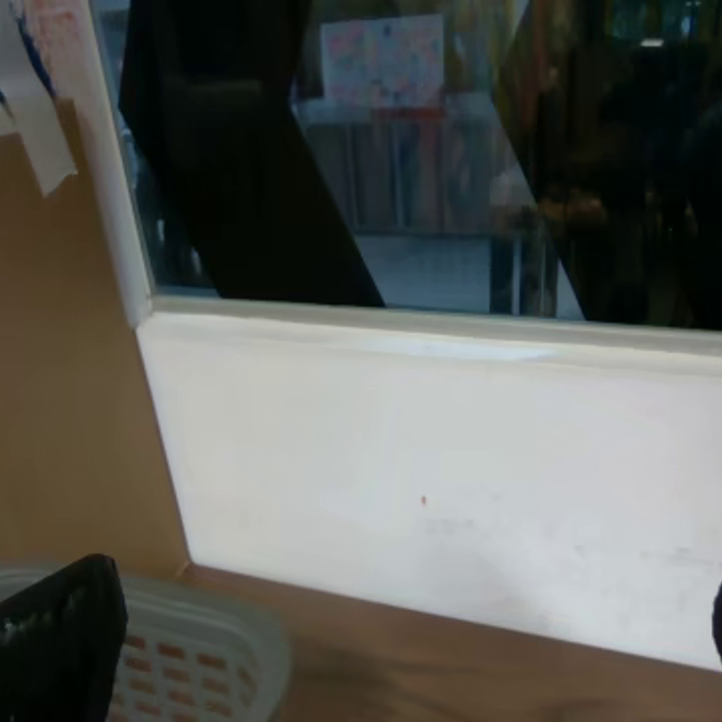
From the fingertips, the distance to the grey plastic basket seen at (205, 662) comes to 44 centimeters.
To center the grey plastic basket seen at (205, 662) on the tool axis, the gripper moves 15 centimeters left and 33 centimeters down.
